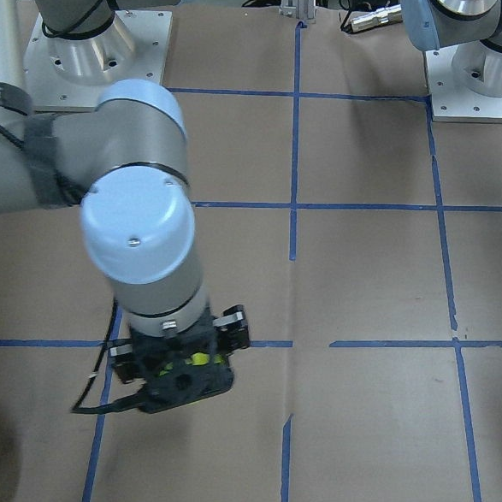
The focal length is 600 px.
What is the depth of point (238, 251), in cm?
93.1
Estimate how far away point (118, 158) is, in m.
0.47
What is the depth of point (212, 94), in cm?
108.7
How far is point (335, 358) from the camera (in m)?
0.85
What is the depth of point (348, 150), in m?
1.04
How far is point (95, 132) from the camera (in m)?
0.49
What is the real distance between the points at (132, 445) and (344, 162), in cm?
55.4
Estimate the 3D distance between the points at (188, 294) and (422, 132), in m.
0.67
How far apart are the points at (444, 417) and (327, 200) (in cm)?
39.2
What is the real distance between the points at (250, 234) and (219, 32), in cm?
46.9
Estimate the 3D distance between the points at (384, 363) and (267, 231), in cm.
28.2
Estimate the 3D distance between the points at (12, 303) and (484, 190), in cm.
75.6
